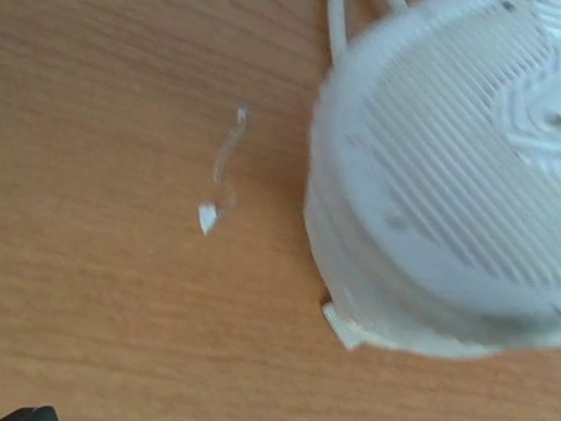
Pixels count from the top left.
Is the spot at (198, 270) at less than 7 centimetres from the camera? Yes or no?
no
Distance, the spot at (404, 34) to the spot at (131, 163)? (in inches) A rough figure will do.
Taking depth into account, the spot at (404, 34) and the spot at (131, 163) are 3 inches apart.
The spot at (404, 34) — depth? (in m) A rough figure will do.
The camera sees the spot at (404, 34) at a depth of 0.12 metres.
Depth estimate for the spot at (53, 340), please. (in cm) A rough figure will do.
The camera is separated from the spot at (53, 340) by 15 centimetres.
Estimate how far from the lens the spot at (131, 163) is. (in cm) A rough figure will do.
The depth of the spot at (131, 163) is 16 centimetres.
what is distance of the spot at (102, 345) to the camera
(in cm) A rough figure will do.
In camera coordinates, the spot at (102, 345) has a depth of 15 centimetres.
